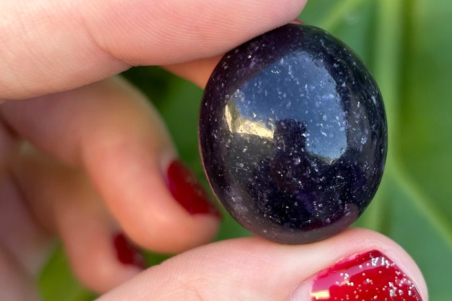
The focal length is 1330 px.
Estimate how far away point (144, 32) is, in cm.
17.2
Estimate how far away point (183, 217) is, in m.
0.195
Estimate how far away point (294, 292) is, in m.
0.159
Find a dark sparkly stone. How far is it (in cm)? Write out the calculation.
Position in the image: (292, 134)
Opposite edges: (285, 27), (301, 241)
Span in pixels = sqrt((301 - 285)**2 + (241 - 27)**2) = 215 px
Real span ~ 2.5 cm
Depth = focal length * real span / span in pixels = 1330 * 2.5 / 215 = 15.5 cm
